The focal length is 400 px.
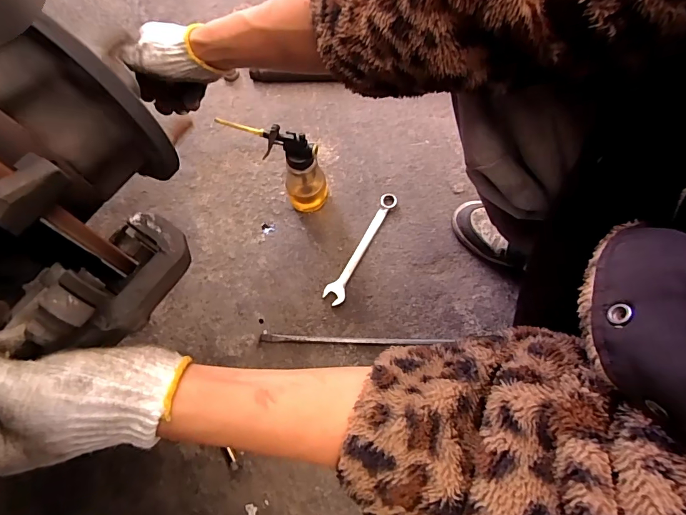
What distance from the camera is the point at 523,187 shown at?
1.252ft

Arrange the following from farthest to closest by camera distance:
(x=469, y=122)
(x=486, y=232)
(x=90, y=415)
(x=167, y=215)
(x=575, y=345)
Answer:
1. (x=167, y=215)
2. (x=486, y=232)
3. (x=469, y=122)
4. (x=575, y=345)
5. (x=90, y=415)

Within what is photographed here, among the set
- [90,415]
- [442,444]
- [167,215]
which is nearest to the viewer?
[90,415]

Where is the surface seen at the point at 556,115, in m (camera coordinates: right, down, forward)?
(0.172, -0.114, 0.321)

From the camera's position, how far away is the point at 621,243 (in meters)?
0.216

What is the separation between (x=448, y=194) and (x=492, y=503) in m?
0.565

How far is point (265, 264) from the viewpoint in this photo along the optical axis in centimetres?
67.0

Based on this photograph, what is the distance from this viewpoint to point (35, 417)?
0.639ft

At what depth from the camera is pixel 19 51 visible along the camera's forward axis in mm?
282

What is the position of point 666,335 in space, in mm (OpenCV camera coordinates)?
(139, 34, 172)

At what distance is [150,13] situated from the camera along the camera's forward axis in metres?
0.838

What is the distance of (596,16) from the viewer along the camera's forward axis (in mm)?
216

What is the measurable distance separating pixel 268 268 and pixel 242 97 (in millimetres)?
362

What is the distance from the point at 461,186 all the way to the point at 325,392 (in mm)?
547

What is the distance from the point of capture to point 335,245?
0.678 meters

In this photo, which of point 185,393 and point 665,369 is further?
point 185,393

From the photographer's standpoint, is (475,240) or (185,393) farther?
(475,240)

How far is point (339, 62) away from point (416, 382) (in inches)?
10.10

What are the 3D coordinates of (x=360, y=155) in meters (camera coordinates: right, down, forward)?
(0.033, -0.188, 0.735)

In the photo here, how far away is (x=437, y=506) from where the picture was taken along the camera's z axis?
0.224 m

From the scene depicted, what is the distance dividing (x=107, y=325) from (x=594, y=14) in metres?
0.331

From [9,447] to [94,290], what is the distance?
3.33 inches
